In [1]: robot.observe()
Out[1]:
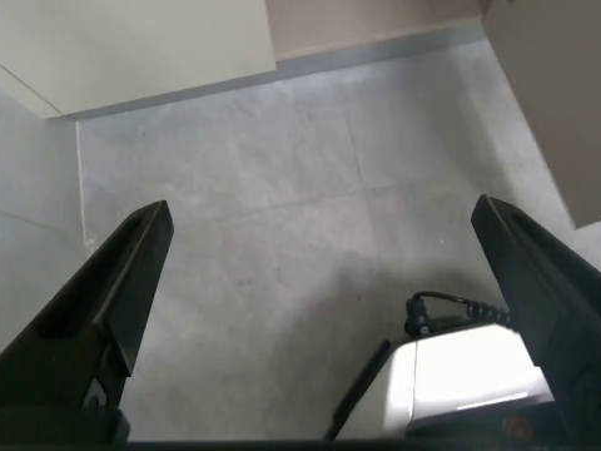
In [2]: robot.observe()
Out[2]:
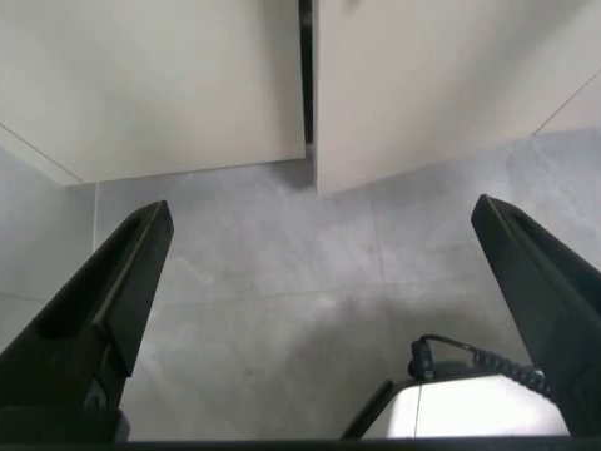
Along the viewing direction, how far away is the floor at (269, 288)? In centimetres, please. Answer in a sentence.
The floor at (269, 288) sits about 77.5 cm away.
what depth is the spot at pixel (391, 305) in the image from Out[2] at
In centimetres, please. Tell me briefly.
Approximately 76.9 cm.
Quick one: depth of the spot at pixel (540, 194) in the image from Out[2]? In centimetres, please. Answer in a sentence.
Its depth is about 81.6 cm.
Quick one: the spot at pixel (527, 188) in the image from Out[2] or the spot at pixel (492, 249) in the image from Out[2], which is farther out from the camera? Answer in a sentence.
My answer is the spot at pixel (527, 188) in the image from Out[2].
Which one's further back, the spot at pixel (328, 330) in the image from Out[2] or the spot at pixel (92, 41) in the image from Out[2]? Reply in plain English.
The spot at pixel (328, 330) in the image from Out[2], I'd say.
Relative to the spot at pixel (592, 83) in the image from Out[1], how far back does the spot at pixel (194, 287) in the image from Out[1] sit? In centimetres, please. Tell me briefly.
Something like 24.3 cm.
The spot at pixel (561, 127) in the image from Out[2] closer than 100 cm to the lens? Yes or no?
Yes.
